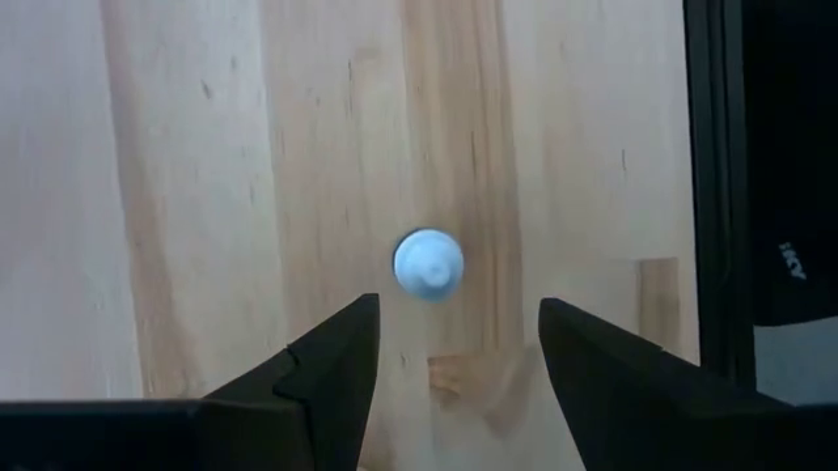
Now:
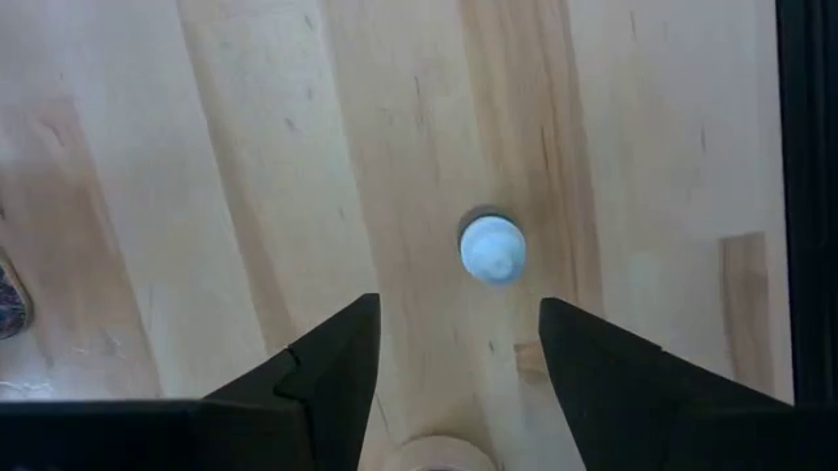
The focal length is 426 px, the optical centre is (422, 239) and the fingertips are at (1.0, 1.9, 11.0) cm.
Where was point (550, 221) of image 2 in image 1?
[476, 232]
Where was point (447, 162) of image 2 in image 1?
[373, 156]
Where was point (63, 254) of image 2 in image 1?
out of view
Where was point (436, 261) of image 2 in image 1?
[353, 262]
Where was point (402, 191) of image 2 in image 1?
[323, 181]
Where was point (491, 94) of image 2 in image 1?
[425, 92]
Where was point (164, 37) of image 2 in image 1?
out of view
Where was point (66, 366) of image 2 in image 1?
out of view
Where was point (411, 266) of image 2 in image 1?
[323, 265]
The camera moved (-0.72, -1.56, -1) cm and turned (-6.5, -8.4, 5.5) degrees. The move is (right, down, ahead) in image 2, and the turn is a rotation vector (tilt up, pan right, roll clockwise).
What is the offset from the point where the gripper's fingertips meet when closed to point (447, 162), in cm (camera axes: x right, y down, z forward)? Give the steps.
Match in image 1: (373, 156)
Lens distortion: small
Without the rotation = (373, 156) rotated by (6.5, 8.4, -5.5) degrees = (425, 108)
Disparity in y = 108 − 162 = -54 px
Pixels from centre = 108 − 239 = -131 px
Depth = (focal length × move down − pixels from centre × move ahead) / disparity = (426 × (-1.56) − (-131) × (-1)) / (-54) = (-664.56 − 131) / (-54) = -795.56 / (-54) = 14.7 cm
Right of the camera = (x − centre x) × depth / focal length = (447 − 422) × 14.7 / 426 = 0.9 cm
Down from the camera = (y − centre y) × depth / focal length = (162 − 239) × 14.7 / 426 = -2.7 cm
From the fingertips = (right, down, depth) − fingertips = (0.9, -2.7, 14.7) − (1.0, 1.9, 11.0) = (-0.1, -4.6, 3.7) cm
Between the fingers? no
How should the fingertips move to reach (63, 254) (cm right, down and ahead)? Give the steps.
Match in image 1: out of view, so can't triangulate
Estimated depth ≈ 15.3 cm
Right of the camera ≈ -13.1 cm
Down from the camera ≈ 0.6 cm
From the fingertips = (right, down, depth) − fingertips = (-13.1, 0.6, 15.3) − (1.0, 1.9, 11.0) = (-14.1, -1.3, 4.3) cm
Between the fingers? no
